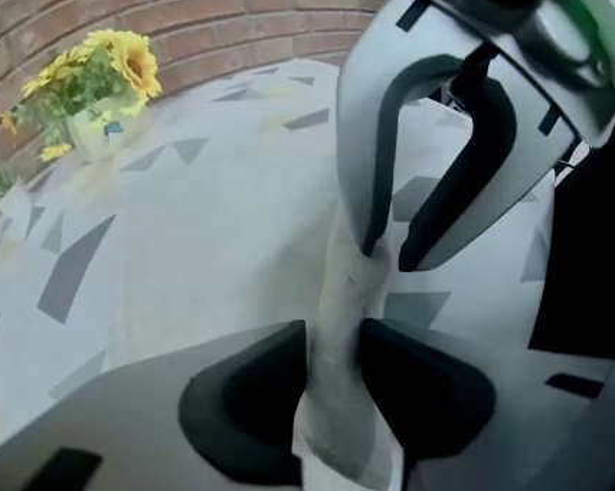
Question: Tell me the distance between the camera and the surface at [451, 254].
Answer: In this image, the depth of the surface at [451, 254] is roughly 8.7 cm.

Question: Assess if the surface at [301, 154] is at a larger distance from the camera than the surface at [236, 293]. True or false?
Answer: True

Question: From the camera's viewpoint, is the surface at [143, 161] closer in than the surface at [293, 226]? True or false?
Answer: False

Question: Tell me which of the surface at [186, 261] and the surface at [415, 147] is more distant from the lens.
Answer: Between the surface at [186, 261] and the surface at [415, 147], the more distant from the lens is the surface at [415, 147].

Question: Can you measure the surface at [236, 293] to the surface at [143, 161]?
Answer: The estimated distance from the surface at [143, 161] to the surface at [236, 293] is 22.9 cm.

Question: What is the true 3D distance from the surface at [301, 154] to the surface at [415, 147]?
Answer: Straight-line distance, the surface at [301, 154] to the surface at [415, 147]: 13.6 cm.

